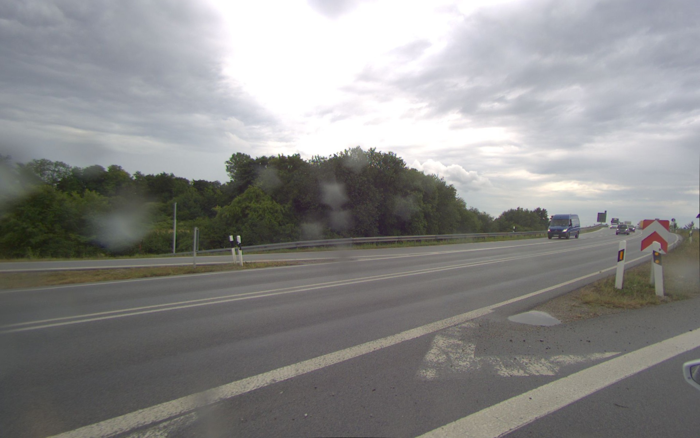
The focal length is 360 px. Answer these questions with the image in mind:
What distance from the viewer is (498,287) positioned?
7.71 meters

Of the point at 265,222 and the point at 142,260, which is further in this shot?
the point at 265,222

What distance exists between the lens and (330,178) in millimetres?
34386

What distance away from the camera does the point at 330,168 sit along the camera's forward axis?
3574 centimetres

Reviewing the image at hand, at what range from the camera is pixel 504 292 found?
708cm

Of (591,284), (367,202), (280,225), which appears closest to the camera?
(591,284)

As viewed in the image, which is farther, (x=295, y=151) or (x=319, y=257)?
(x=295, y=151)

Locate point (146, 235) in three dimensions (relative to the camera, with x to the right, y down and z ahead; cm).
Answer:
(-1909, 119, 3323)

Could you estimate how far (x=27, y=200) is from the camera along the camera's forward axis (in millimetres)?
28491

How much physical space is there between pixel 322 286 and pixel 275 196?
99.6 ft

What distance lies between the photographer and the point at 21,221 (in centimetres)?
2714

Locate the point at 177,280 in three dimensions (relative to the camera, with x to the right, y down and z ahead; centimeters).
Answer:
(-437, 141, 896)

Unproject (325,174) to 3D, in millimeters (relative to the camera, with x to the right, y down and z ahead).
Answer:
(-2561, -4296, 34285)

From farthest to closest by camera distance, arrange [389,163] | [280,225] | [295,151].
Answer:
[389,163] → [295,151] → [280,225]

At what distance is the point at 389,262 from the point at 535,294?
6300 mm

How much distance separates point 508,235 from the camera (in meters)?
35.9

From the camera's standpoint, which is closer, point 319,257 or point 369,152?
point 319,257

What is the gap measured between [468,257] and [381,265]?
4506 mm

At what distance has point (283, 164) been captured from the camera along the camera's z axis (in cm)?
3654

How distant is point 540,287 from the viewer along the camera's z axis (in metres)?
7.79

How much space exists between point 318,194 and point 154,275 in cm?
2475

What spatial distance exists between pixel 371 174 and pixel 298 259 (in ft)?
84.5

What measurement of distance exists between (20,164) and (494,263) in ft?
296
